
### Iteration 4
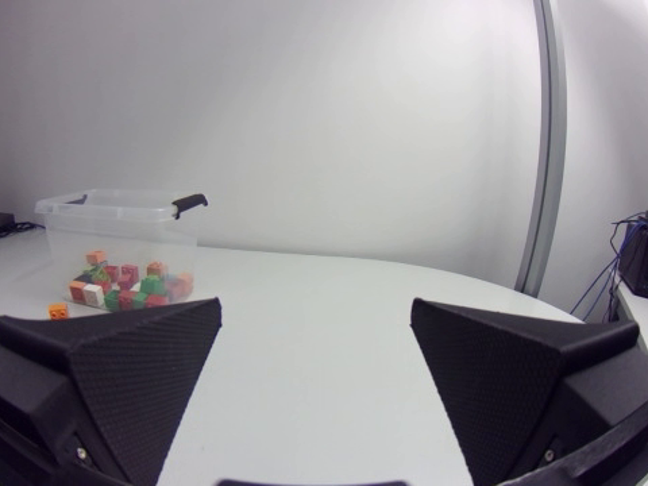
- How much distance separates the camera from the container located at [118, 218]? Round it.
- 0.33 m
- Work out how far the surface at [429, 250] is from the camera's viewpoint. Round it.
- 0.84 m
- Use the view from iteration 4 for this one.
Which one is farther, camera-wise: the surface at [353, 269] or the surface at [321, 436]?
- The surface at [353, 269]
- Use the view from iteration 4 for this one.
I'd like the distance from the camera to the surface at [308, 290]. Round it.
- 0.59 m

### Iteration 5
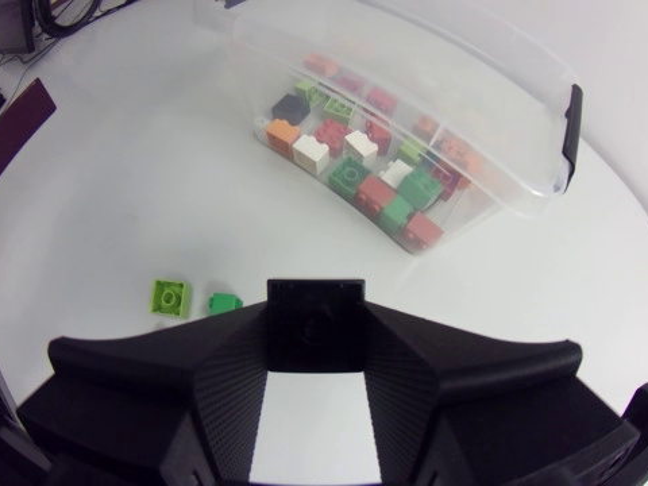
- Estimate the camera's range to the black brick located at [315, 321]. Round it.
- 0.09 m
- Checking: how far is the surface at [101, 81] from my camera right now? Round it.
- 0.38 m

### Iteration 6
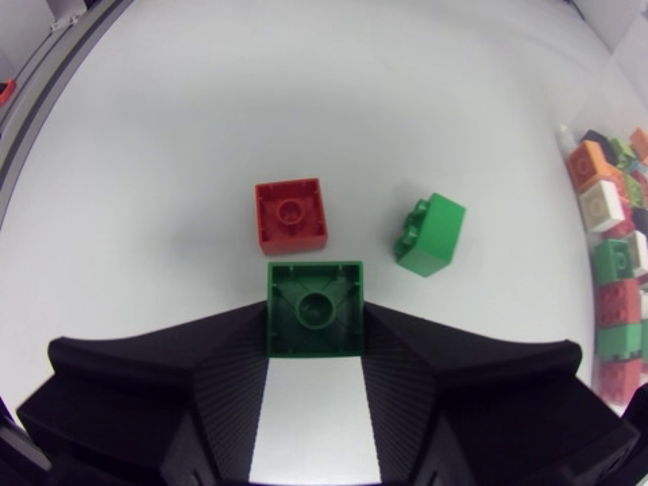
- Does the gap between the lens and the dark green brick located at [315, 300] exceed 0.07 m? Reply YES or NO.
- YES
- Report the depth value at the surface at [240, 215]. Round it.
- 0.16 m
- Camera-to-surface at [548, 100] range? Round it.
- 0.23 m

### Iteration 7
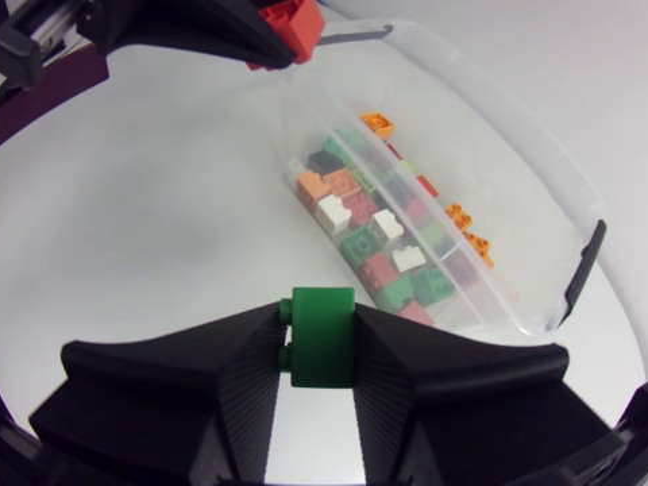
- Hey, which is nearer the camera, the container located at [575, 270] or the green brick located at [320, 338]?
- The green brick
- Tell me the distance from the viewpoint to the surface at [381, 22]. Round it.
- 0.25 m
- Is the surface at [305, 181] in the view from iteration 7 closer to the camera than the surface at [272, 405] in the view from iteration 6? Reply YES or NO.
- NO
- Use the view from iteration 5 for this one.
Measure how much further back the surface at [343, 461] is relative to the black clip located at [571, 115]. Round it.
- 0.09 m
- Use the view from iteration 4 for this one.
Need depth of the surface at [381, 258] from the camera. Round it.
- 0.84 m
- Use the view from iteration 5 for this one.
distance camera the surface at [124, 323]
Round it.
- 0.25 m
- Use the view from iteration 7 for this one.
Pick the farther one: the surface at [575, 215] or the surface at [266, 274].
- The surface at [266, 274]
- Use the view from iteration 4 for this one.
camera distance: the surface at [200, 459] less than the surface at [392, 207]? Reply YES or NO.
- YES
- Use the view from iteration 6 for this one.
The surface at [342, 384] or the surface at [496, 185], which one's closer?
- The surface at [342, 384]
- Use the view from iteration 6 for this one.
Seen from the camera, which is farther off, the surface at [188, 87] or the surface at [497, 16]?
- The surface at [497, 16]
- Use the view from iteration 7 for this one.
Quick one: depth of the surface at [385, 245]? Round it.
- 0.22 m
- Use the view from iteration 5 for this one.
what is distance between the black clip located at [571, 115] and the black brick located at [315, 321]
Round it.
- 0.19 m
